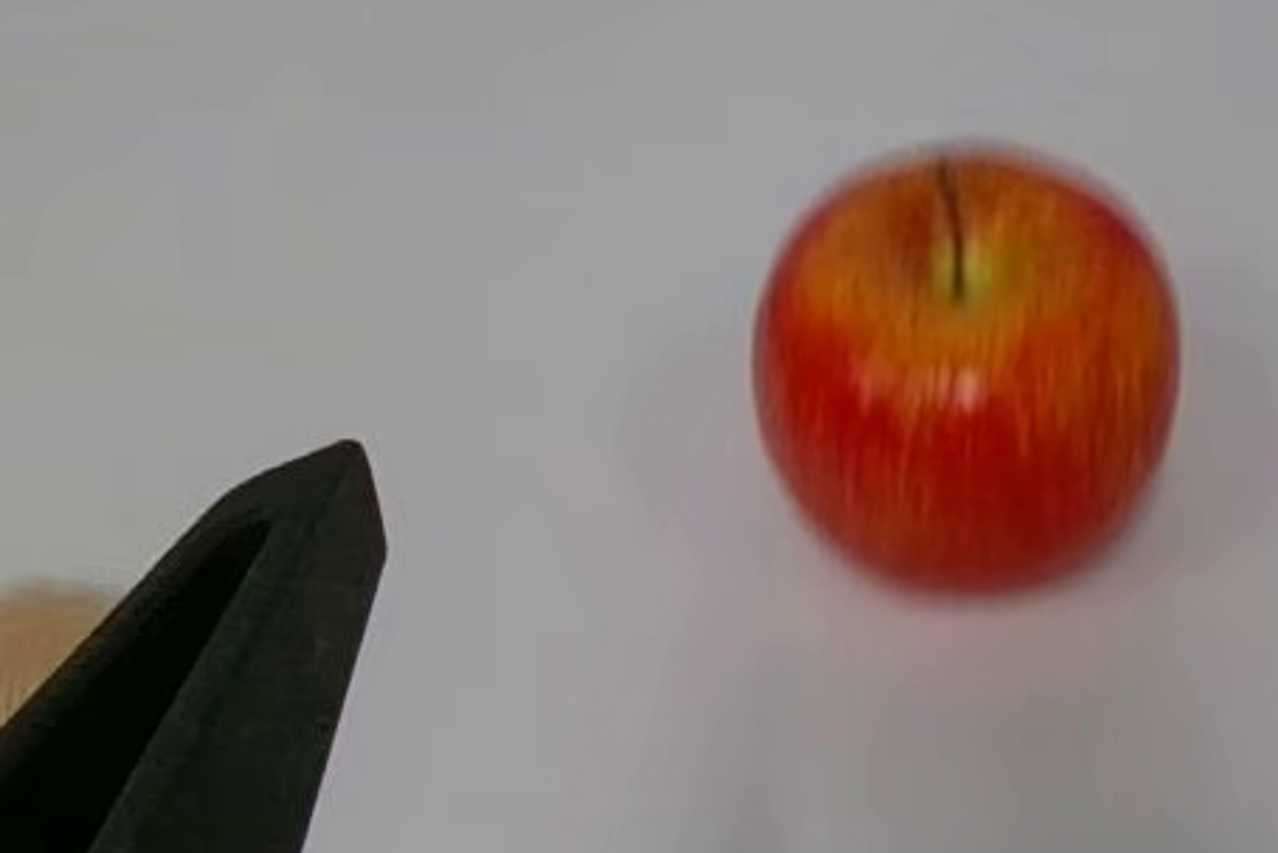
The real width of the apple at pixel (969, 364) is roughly 8cm.
